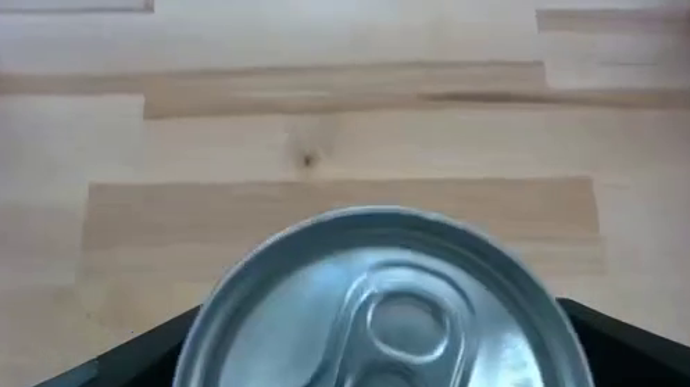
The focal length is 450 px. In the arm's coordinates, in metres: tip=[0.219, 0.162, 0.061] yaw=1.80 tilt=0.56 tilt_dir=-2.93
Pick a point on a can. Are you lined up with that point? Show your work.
Can: pixel (381, 379)
Going straight down, the gripper lands at: (397, 325)
Offset right in the picture ≈ -0.007 m
Offset up in the picture ≈ -0.009 m
Picture right, in the arm's axes = (cos(yaw), sin(yaw)) = (cos(1.80), sin(1.80)) = (-0.227, 0.974)
Picture up, in the arm's axes = (-sin(yaw), cos(yaw)) = (-0.974, -0.227)
Move = offset right × picture right + offset up × picture up = -0.007 × (-0.227, 0.974) + (-0.009) × (-0.974, -0.227) = (0.010, -0.005) m
New position = tip + move = (0.219, 0.162) + (0.010, -0.005) = (0.229, 0.157) m
Length of the move = √(0.010² + (-0.005)²) = 0.011 m
Lined up (within 0.02 m)? 0.011 < 0.02, so yes
